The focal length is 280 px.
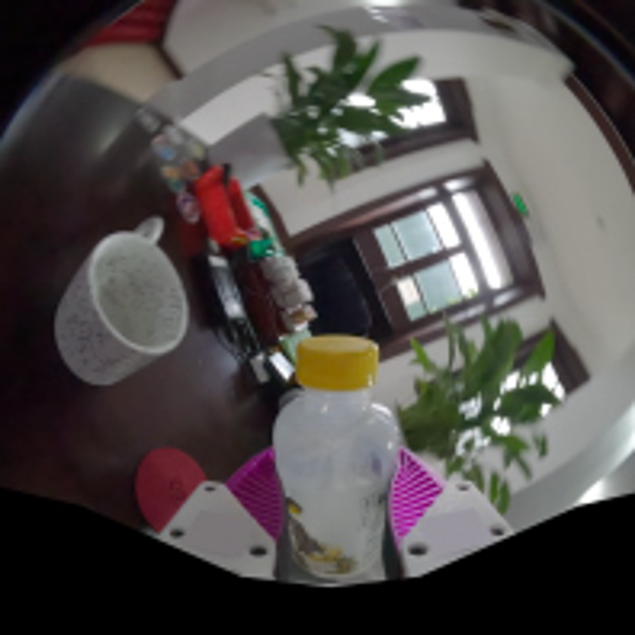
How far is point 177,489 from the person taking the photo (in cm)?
27.5

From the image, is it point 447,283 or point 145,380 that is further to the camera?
point 447,283

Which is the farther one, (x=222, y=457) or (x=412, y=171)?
(x=412, y=171)

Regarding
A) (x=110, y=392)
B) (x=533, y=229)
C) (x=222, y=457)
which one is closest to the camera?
(x=110, y=392)

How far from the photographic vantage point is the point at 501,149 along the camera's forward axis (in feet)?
10.32

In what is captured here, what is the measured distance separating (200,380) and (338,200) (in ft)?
13.32

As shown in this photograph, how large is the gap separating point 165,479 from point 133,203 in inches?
18.43

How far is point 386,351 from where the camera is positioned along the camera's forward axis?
4.63m

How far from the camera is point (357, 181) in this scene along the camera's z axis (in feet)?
12.62

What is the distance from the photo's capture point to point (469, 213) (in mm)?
3950

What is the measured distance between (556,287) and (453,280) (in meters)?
1.94

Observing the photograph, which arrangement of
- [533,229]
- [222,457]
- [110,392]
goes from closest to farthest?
[110,392], [222,457], [533,229]

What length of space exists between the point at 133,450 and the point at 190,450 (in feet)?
0.35

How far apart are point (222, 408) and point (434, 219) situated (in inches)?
180.48

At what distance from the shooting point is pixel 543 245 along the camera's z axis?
3.35 meters

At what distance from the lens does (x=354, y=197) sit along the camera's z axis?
393.7 centimetres

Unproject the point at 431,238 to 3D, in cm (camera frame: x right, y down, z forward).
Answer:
(185.8, -132.1, 424.9)

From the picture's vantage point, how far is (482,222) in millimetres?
3932

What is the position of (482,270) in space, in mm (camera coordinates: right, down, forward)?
(2760, -822, 4104)

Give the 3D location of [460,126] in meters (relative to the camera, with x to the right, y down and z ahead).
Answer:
(2.136, -3.005, 3.134)

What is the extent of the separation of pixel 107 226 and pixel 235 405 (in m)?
0.41

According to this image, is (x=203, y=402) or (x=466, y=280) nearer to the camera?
(x=203, y=402)

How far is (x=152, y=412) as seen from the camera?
318 mm
